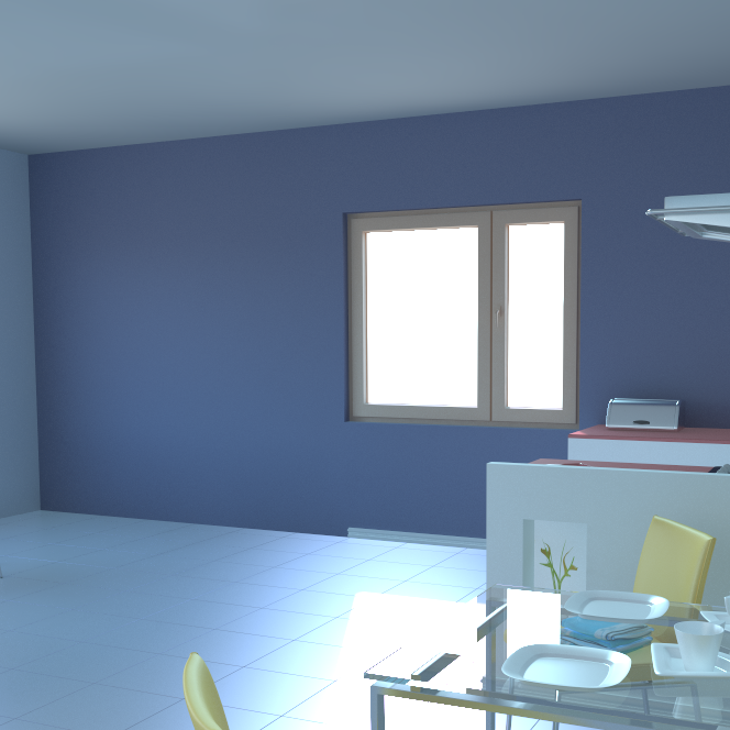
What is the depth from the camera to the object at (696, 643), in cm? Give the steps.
Edge pixels: (698, 620), (698, 672)
Real span across the view ≈ 9.7 cm
Span in pixels = 672 − 620 = 52 px
Focal length ≈ 970 px
Depth = focal length × real span / span in pixels = 970 × 9.7 / 52 = 180.9 cm
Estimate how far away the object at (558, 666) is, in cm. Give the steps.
Edge pixels: (503, 663), (629, 670)
Real span across the view ≈ 23.3 cm
Span in pixels = √((629 − 503)² + (670 − 663)²) = 126 px
Depth = focal length × real span / span in pixels = 970 × 23.3 / 126 = 179.4 cm
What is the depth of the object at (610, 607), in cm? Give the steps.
Edge pixels: (565, 602), (668, 609)
Real span across the view ≈ 23.3 cm
Span in pixels = √((668 − 565)² + (609 − 602)²) = 103 px
Depth = focal length × real span / span in pixels = 970 × 23.3 / 103 = 219.4 cm
